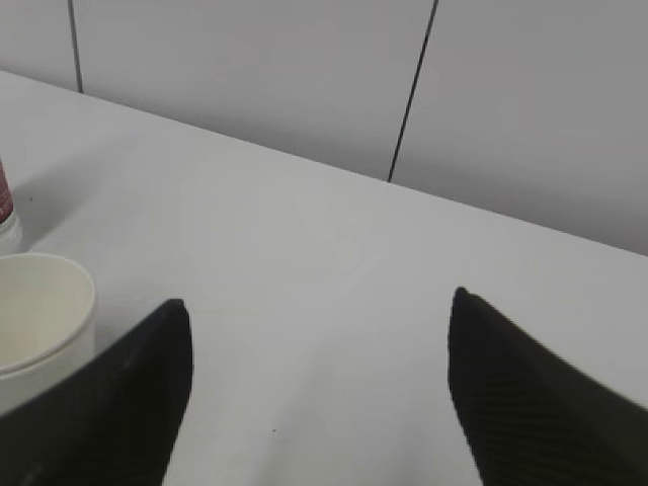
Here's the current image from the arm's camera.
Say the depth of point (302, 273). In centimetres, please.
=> 40 cm
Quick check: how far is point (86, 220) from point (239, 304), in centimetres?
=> 16 cm
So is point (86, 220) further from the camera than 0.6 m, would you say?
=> no
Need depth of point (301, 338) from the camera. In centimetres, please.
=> 34 cm
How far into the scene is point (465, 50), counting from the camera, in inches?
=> 19 in
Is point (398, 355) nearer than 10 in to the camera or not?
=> no
